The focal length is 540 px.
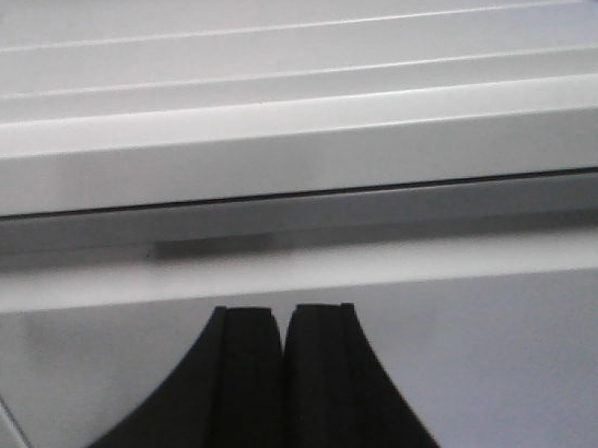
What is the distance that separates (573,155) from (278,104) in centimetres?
10.1

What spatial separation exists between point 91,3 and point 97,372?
0.19 m

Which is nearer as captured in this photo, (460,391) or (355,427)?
(355,427)

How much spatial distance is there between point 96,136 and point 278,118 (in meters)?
0.06

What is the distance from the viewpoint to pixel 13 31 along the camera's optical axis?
259 mm

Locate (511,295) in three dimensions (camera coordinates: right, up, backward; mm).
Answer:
(84, -28, -220)

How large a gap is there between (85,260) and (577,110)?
0.19 meters

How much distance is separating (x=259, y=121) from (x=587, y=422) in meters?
0.22

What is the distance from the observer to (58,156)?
175 millimetres

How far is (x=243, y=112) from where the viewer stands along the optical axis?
185 mm

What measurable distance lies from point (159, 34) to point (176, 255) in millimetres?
101

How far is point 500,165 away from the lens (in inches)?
7.25

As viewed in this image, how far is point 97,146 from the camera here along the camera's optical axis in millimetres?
175

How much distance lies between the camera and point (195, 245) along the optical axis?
0.708ft

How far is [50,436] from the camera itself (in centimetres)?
26.4

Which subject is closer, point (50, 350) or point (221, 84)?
point (221, 84)

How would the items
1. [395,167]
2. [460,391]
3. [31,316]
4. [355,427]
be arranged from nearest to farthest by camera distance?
[355,427], [395,167], [31,316], [460,391]

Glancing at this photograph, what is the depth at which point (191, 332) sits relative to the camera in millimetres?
226

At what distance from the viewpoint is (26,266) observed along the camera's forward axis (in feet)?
0.71

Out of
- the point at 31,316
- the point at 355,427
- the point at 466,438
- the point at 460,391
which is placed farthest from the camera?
the point at 466,438

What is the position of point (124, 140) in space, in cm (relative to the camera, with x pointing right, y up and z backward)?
(-5.8, 2.8, -17.7)

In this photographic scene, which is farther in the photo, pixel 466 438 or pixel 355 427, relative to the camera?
pixel 466 438

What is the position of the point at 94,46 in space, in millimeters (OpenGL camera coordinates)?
(-89, 77, -231)
